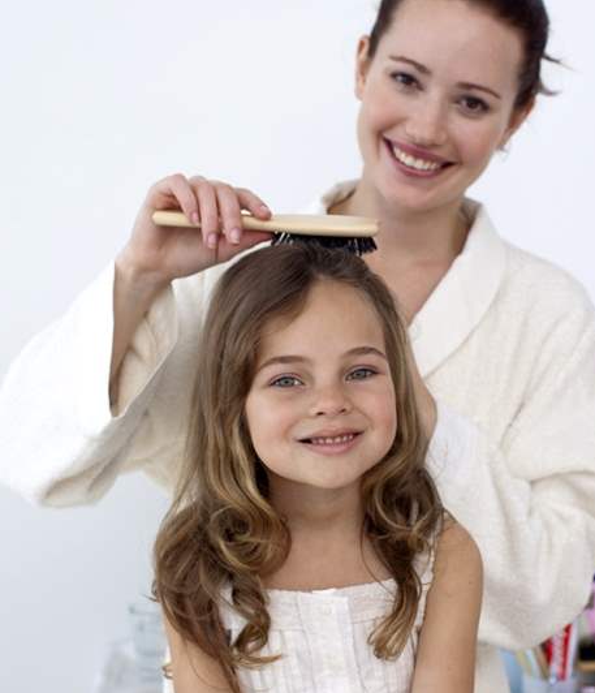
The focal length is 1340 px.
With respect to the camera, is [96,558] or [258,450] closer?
[258,450]

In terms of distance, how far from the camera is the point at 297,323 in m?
1.08

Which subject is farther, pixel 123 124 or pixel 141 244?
pixel 123 124

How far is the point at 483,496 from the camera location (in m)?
1.20

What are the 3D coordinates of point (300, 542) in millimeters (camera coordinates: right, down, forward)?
(2, 166, 1135)

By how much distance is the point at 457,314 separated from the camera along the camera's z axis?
1.32 meters

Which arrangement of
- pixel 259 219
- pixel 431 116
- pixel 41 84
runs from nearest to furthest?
pixel 259 219, pixel 431 116, pixel 41 84

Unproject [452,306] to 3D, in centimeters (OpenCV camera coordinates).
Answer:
(15, -4, 132)

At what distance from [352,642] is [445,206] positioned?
1.52ft

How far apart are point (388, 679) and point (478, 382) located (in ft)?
1.05

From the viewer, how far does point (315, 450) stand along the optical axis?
105 centimetres

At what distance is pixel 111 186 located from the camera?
70.1 inches

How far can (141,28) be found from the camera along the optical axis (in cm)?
177

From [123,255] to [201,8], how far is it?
797mm

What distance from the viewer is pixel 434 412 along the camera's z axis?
3.90 ft

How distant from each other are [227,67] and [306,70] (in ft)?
0.35

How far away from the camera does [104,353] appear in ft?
3.54

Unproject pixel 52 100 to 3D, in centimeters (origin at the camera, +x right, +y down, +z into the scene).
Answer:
(-32, -32, 176)

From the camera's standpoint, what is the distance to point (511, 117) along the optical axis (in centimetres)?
134

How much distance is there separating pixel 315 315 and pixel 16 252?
80cm

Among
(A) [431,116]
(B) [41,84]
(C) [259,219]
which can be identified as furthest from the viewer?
(B) [41,84]

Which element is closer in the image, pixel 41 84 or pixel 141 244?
pixel 141 244

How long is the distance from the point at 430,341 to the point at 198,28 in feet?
2.22
